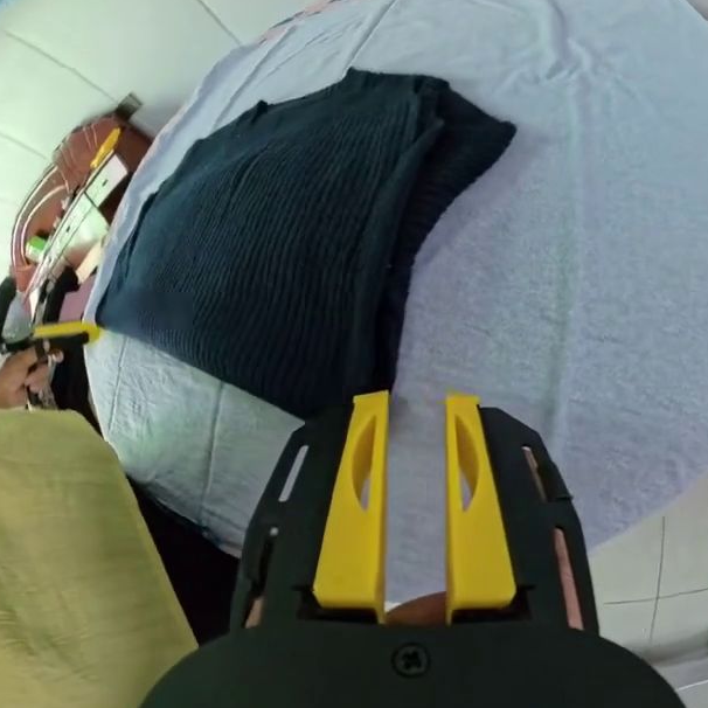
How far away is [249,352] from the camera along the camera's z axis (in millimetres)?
293

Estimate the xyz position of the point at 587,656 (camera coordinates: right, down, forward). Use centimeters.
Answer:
(3.7, 5.0, 2.8)

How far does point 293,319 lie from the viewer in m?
0.278

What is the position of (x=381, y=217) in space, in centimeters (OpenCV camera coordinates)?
(1.8, -10.7, 24.7)

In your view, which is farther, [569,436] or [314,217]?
[314,217]

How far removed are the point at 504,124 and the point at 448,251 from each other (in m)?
0.143

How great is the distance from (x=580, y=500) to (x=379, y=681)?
7.46 inches

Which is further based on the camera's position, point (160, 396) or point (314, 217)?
point (160, 396)

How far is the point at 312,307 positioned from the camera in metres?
0.270

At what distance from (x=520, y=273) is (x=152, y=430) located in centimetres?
46.2

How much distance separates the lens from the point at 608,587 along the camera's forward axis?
690 millimetres

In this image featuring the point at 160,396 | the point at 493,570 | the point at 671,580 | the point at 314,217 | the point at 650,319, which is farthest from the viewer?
the point at 671,580

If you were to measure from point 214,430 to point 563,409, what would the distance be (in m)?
0.325

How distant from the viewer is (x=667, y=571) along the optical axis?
58.8 cm

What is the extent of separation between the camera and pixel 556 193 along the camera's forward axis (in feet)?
0.717

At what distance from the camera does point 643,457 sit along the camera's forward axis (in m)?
0.143

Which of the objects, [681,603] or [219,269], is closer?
[219,269]

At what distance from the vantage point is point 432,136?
25.7 centimetres

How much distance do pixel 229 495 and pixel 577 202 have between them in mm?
409

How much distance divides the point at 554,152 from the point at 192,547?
0.523 metres

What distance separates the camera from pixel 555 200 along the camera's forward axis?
218 millimetres

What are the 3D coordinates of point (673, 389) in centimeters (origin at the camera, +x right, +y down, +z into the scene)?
(20.5, 1.4, 14.3)

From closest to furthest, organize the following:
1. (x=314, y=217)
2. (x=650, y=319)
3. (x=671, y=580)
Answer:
(x=650, y=319)
(x=314, y=217)
(x=671, y=580)
